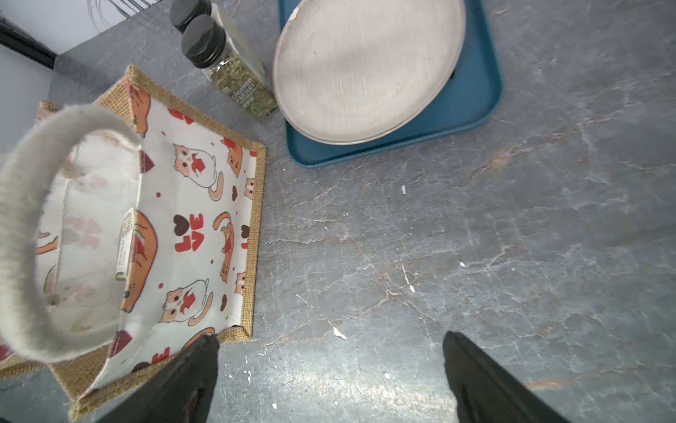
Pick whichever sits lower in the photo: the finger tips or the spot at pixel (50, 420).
the spot at pixel (50, 420)
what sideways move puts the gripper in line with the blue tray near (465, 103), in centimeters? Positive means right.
12.7
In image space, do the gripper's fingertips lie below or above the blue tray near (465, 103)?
below
